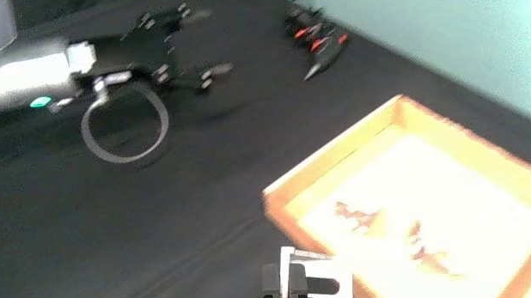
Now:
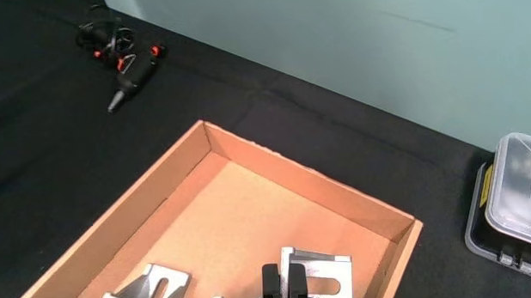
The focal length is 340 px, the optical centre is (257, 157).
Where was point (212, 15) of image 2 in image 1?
[357, 23]
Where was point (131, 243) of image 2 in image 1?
[330, 173]
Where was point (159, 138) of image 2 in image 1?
[346, 106]
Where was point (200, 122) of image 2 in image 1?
[399, 96]
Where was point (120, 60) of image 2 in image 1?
[318, 41]
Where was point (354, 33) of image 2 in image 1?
[503, 61]
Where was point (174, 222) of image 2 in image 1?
[364, 167]
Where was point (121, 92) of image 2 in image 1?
[318, 65]
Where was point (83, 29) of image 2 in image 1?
[291, 15]
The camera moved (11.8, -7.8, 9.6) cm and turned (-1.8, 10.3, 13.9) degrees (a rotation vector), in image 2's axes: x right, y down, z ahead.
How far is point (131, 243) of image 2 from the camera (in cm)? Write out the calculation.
In image 1: (330, 173)
Lens distortion: small
Without the rotation = (330, 173) rotated by (1.8, -10.3, -13.9) degrees = (269, 152)
Disparity in x = 269 - 131 = 138 px
Pixels from centre = 269 - 257 = 12 px
Depth = (focal length · move right - pixels from centre · move ahead) / disparity = (340 · 11.8 - 12 · 9.6) / 138 = (4012 - 115.2) / 138 = 3896.8 / 138 = 28.2 cm
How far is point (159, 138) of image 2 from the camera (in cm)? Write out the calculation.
In image 1: (346, 106)
Lens distortion: small
Without the rotation = (346, 106) rotated by (1.8, -10.3, -13.9) degrees = (268, 84)
Disparity in x = 268 - 159 = 109 px
Pixels from centre = 268 - 257 = 11 px
Depth = (focal length · move right - pixels from centre · move ahead) / disparity = (340 · 11.8 - 11 · 9.6) / 109 = (4012 - 105.6) / 109 = 3906.4 / 109 = 35.8 cm
